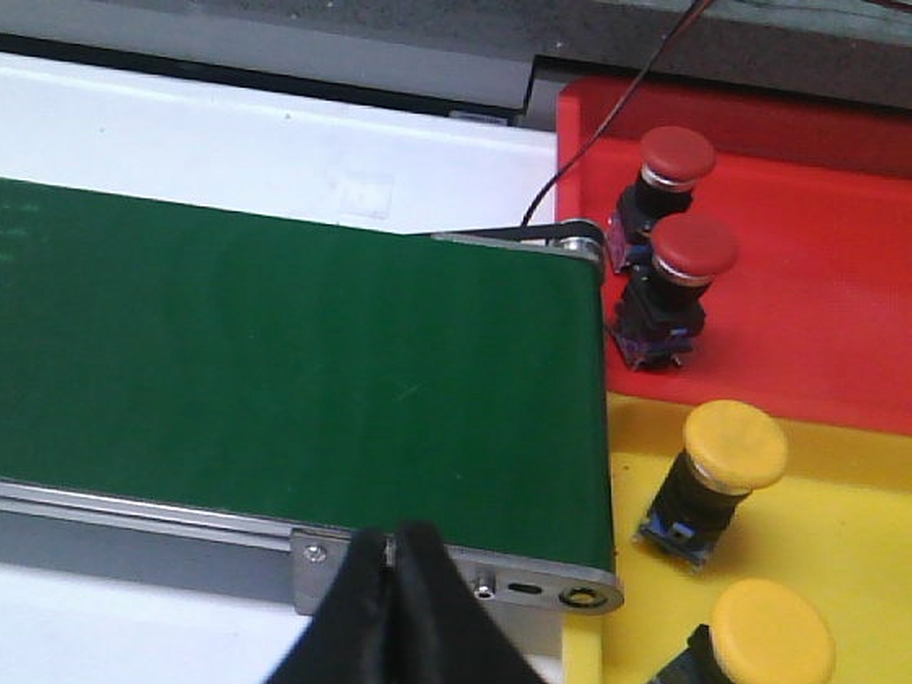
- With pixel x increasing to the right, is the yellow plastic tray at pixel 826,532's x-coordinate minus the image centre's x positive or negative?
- Positive.
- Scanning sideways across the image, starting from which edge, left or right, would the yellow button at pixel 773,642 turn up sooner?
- Right.
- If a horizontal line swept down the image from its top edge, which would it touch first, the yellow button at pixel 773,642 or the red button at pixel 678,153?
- The red button.
